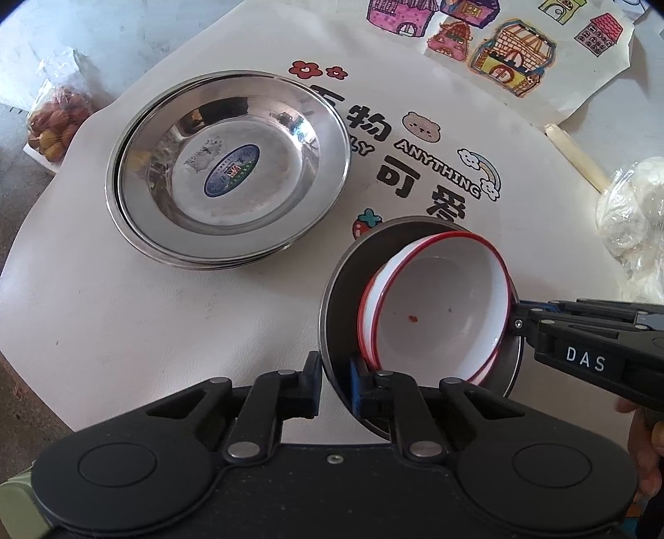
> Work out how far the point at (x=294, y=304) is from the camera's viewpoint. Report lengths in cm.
I'd estimate 19.5 cm.
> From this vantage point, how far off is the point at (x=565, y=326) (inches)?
Its depth is about 4.3 in.
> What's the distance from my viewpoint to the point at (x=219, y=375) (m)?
Depth: 0.175 m.
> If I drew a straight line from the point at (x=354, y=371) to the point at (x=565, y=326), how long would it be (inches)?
Estimated: 3.8 in.
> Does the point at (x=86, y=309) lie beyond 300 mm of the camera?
No.
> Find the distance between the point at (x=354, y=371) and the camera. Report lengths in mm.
Roughly 120 mm from the viewpoint.
